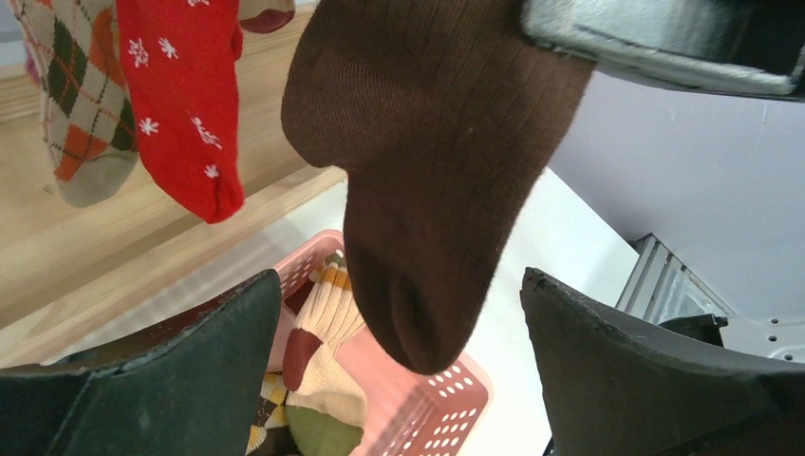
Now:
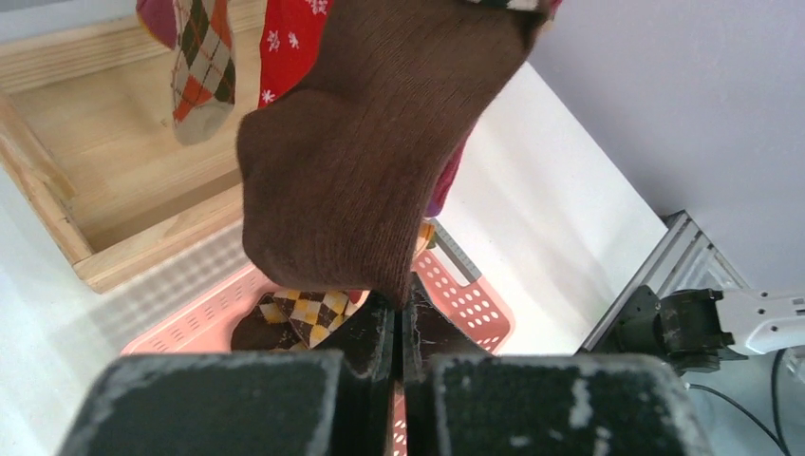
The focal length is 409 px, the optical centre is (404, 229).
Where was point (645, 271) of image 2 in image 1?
[624, 301]
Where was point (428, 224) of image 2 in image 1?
hidden
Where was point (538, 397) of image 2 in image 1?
on the gripper
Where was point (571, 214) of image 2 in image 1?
[540, 249]
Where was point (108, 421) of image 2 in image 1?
on the gripper
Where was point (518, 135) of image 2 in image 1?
hidden
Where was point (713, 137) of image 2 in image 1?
[669, 156]
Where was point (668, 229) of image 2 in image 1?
[639, 254]
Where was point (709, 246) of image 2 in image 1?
[682, 268]
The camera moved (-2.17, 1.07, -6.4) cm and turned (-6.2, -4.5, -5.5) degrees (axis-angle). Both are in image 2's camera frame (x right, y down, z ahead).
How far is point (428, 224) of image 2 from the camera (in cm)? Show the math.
In image 1: hidden, so can't triangulate
Estimated depth: about 41.0 cm
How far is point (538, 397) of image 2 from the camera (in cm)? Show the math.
In image 1: it moves with the camera, so can't triangulate
Estimated depth: about 3.1 cm
